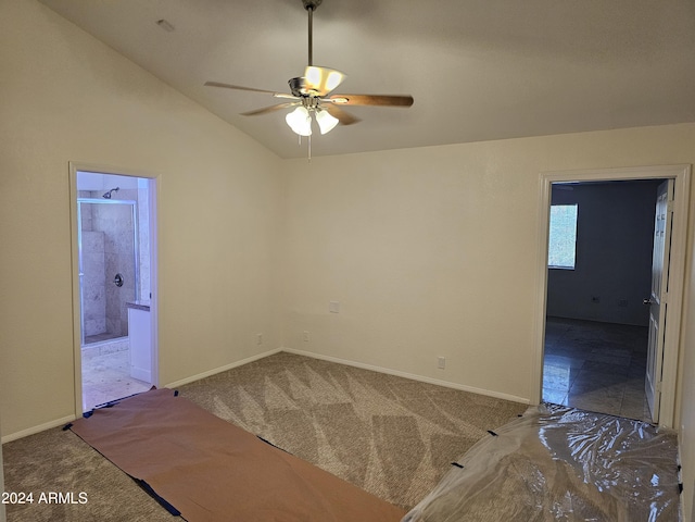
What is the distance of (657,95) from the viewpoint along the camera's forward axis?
10.0 feet

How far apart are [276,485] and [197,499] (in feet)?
1.53

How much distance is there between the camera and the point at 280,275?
5.57m

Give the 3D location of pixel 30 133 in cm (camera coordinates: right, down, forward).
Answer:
(-229, -92, 323)

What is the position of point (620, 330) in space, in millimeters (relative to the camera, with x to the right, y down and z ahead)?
(4392, 1109, 7199)

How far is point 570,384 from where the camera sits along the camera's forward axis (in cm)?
457

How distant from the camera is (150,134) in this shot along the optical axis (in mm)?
4012

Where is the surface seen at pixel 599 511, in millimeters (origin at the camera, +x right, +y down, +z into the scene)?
(1413, 1401, 2506)

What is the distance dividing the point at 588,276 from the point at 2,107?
8.33 meters

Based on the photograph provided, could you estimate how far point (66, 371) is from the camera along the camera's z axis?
3.54 metres

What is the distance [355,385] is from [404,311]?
2.98 feet

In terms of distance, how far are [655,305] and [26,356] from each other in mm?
5096

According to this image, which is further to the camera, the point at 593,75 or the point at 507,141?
the point at 507,141

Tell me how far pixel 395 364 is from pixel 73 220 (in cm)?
329

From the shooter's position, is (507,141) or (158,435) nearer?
(158,435)

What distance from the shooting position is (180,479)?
9.27ft

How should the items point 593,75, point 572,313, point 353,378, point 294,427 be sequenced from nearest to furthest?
point 593,75 → point 294,427 → point 353,378 → point 572,313

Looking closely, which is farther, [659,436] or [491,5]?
[659,436]

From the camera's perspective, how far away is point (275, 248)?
5488 millimetres

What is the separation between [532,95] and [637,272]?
222 inches

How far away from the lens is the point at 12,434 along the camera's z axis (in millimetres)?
3262

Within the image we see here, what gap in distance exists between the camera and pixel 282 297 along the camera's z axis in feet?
18.4

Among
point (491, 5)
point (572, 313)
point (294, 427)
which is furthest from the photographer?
point (572, 313)
